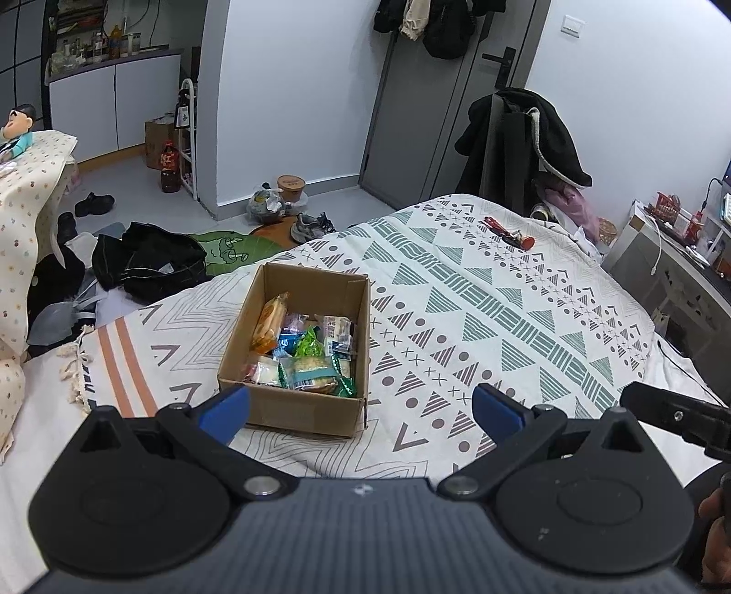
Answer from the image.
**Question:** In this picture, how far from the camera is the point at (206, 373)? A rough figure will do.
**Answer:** 406 mm

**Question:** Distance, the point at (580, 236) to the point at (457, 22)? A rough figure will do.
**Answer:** 1045 mm

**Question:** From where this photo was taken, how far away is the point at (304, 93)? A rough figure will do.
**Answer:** 1336 mm

